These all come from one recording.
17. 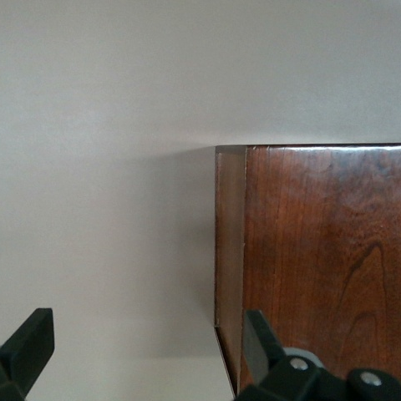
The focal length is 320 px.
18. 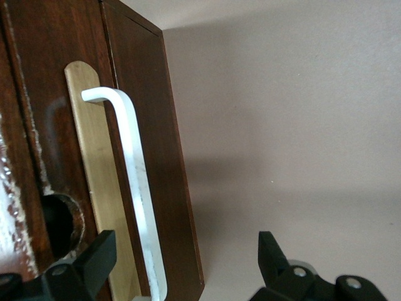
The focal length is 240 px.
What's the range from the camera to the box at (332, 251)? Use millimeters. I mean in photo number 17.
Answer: About 380 mm
